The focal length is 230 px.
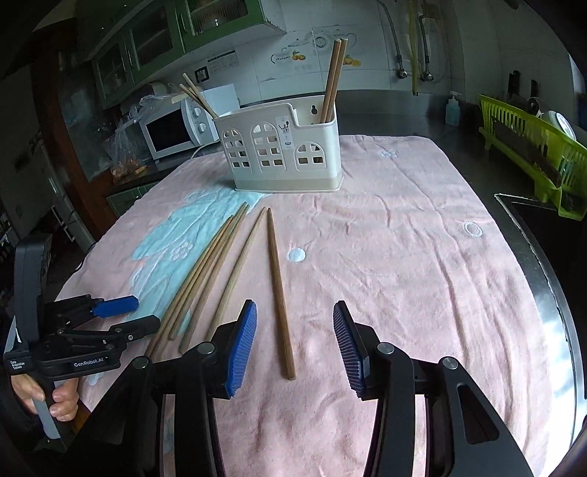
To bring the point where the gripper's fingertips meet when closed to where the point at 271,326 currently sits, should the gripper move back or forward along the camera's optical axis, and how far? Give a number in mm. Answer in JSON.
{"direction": "forward", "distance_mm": 62}

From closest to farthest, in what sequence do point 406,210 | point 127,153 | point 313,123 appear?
point 406,210, point 313,123, point 127,153

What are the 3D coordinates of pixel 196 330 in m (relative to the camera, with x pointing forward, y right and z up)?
(0.198, -0.095, -0.080)

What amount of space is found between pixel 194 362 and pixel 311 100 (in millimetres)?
357

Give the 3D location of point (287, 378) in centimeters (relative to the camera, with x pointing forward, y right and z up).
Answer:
(15.3, -0.4, -9.8)

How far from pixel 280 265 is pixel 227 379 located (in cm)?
18.0

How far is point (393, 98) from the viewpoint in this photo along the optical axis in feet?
2.695

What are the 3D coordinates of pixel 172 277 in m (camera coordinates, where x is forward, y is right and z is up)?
(0.262, -0.156, -0.036)

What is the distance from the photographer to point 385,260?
0.220 meters

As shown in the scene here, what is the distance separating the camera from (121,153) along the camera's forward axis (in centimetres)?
93.5

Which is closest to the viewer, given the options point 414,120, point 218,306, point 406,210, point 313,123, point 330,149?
point 218,306

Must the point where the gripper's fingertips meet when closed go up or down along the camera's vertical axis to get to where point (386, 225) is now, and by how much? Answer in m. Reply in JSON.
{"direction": "up", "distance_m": 0.066}

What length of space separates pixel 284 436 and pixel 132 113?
156.3cm

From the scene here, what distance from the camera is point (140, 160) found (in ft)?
3.342

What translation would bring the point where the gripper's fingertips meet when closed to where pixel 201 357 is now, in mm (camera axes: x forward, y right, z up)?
(-58, -35, -3)

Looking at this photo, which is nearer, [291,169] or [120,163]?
[291,169]

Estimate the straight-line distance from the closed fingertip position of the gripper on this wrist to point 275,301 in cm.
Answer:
8.4

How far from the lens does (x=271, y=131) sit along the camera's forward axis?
291 millimetres

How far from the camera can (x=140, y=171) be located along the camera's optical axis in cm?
90.8

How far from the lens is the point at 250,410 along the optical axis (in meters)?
0.136

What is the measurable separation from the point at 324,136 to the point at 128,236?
0.411 metres

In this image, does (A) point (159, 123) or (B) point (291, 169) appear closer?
(B) point (291, 169)

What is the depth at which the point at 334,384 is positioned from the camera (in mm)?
142

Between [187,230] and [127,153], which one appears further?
[127,153]

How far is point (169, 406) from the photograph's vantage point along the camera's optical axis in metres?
0.137

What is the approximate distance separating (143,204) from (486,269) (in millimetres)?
680

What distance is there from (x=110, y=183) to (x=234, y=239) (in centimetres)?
130.7
